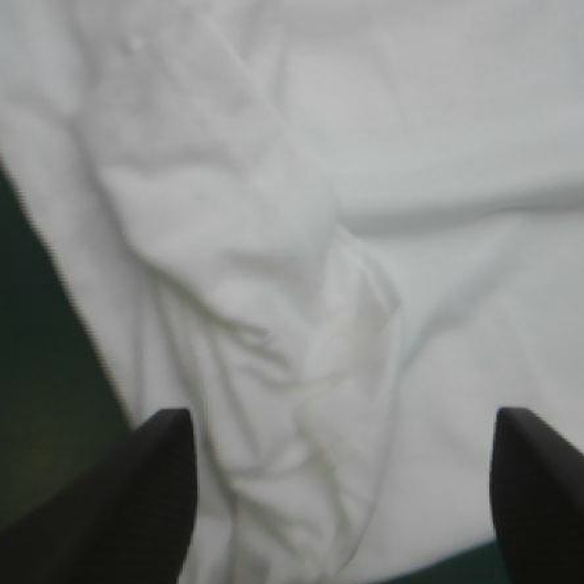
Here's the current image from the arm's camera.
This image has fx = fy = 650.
Tell me whether the white cloth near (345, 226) is above or below the gripper axis in the wrist view, and how far.
Answer: up 0.9 cm
